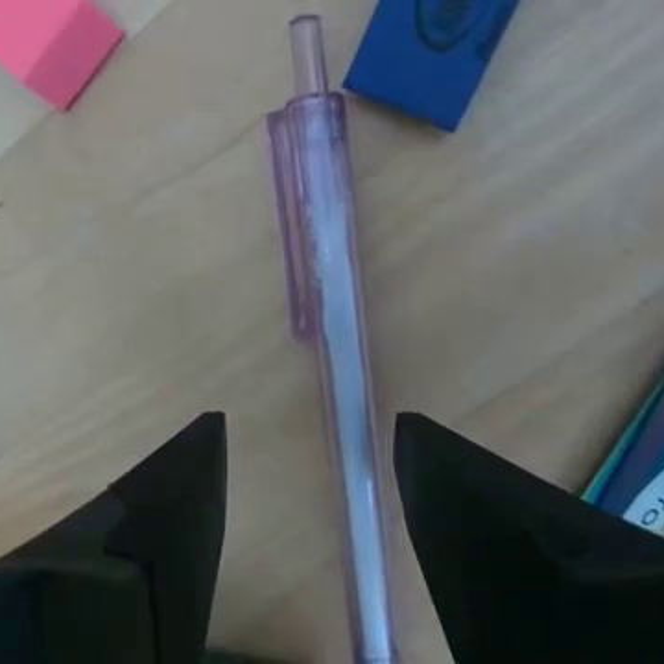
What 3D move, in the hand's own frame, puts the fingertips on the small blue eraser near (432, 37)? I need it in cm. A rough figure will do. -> 2 centimeters to the right; 7 centimeters up; 1 centimeter forward
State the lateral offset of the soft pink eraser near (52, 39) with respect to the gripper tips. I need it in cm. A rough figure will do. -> 5 centimeters to the left
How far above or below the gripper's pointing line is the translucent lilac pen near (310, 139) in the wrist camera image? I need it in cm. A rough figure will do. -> 5 centimeters up
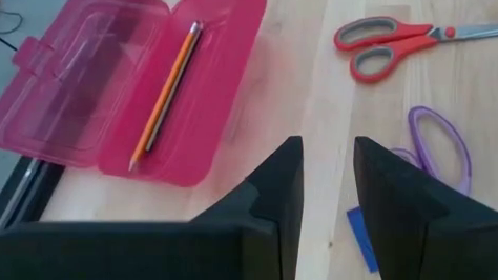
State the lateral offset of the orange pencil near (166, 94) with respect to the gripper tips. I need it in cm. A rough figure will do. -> 16 centimeters to the left
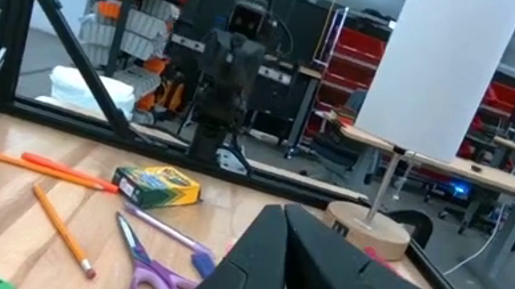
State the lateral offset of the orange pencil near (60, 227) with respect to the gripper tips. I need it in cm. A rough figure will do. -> 20 centimeters to the left
